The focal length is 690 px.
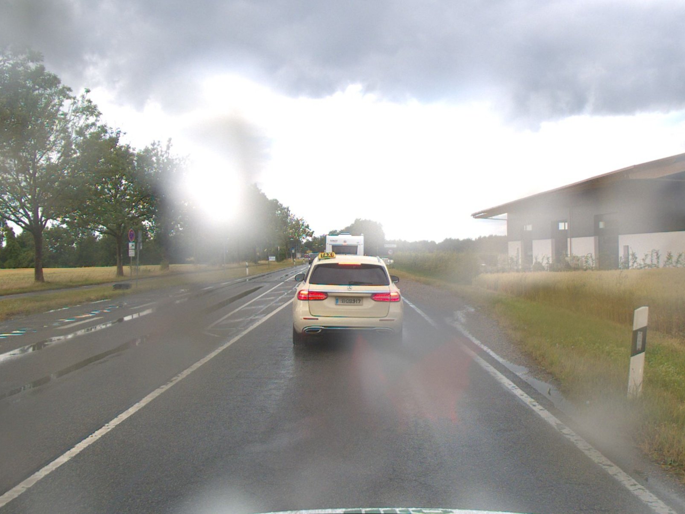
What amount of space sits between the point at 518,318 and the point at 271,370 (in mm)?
7676

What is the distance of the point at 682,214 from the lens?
48.9 metres

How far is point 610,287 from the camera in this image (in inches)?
754

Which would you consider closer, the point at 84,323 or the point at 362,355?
the point at 362,355

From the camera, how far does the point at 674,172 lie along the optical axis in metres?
45.8

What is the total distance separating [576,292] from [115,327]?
1395cm

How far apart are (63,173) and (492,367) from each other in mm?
37644

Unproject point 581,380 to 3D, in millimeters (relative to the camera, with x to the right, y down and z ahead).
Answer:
(2737, 1341, 7843)

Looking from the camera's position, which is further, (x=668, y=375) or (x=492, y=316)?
(x=492, y=316)

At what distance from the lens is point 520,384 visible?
316 inches

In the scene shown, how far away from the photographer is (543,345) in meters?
10.4

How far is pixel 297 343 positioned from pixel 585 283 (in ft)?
42.3

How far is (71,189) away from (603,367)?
34642 mm

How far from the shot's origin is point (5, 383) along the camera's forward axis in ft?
28.8

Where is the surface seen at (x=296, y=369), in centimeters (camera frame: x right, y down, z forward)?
(-60, 141, 911)

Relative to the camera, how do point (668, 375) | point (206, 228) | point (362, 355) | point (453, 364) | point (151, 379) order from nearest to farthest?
point (668, 375)
point (151, 379)
point (453, 364)
point (362, 355)
point (206, 228)

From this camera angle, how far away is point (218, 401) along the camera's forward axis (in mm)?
7286

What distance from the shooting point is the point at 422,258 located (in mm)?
70502

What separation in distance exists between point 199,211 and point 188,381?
62.1m

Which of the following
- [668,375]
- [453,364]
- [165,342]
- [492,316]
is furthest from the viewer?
[492,316]

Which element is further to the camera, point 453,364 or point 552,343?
point 552,343

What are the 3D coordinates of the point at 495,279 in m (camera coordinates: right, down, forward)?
(7.60, 1.08, 34.23)

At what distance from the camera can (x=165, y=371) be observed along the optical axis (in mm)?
9137
